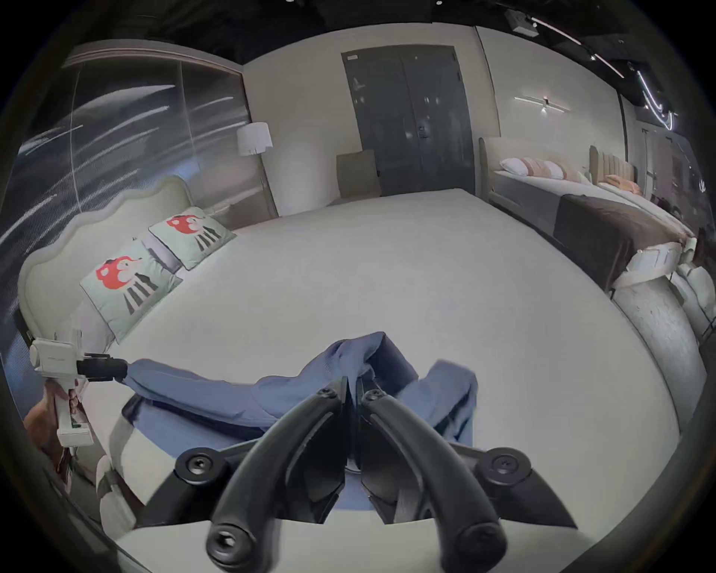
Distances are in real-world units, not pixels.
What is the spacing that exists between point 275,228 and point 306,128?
6.650ft

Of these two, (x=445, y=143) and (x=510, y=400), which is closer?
(x=510, y=400)

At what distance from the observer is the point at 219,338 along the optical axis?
381 mm

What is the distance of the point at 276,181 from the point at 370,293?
2.799 metres

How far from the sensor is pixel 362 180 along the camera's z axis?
1748 millimetres

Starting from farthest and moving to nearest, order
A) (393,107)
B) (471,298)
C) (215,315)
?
1. (393,107)
2. (215,315)
3. (471,298)

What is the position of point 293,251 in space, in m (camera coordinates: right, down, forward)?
(-0.225, -0.127, 0.707)

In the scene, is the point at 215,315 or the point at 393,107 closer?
the point at 215,315

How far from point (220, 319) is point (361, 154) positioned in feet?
5.983

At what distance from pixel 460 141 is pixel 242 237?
273.5 cm

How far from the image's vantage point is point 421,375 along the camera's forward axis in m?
0.244

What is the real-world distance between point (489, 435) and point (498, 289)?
0.273 m

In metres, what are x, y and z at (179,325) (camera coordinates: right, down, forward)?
(-0.508, 0.107, 0.459)

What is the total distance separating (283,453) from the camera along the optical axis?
0.173 ft

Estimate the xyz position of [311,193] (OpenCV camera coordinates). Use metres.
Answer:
(-0.629, -1.265, 2.622)

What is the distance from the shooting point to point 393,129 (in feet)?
6.982

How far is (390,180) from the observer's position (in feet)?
8.233

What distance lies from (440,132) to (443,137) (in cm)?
7.5

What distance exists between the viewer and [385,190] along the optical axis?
102.11 inches

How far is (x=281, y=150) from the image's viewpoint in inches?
90.45

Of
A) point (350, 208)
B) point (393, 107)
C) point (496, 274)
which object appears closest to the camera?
point (496, 274)

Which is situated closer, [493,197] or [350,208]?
[350,208]

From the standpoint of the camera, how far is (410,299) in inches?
14.74
